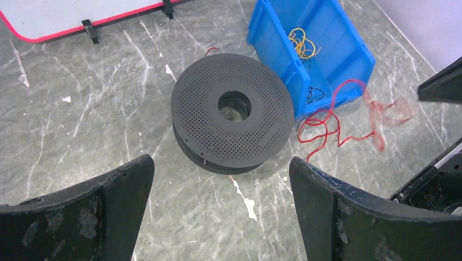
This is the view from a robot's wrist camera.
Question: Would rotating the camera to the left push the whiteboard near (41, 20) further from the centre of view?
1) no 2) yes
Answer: 1)

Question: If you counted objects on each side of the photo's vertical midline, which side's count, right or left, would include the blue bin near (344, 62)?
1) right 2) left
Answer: 1)

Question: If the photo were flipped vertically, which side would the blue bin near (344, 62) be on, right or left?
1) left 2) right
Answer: 2)

